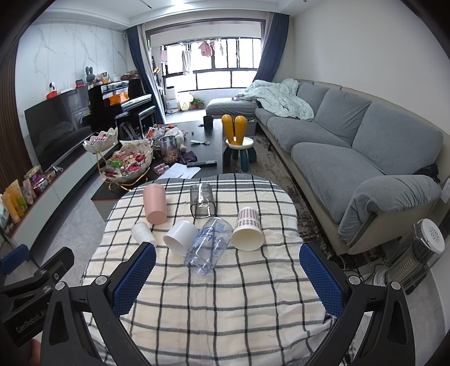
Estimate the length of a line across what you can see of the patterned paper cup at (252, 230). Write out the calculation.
Real size: about 6.4 cm
Endpoints: (235, 225), (263, 234)
Size in pixels = sqrt((263 - 235)^2 + (234 - 225)^2) = 29 px
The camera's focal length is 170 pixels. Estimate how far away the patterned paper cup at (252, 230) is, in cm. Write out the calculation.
Distance = focal length * real size / size in pixels = 170 * 6.4 / 29 = 37.5 cm
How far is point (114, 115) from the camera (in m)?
1.830
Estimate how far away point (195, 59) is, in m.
3.360
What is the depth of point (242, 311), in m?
0.273
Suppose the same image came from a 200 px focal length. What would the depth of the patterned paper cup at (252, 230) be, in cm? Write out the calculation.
Distance = focal length * real size / size in pixels = 200 * 6.4 / 29 = 44.1 cm
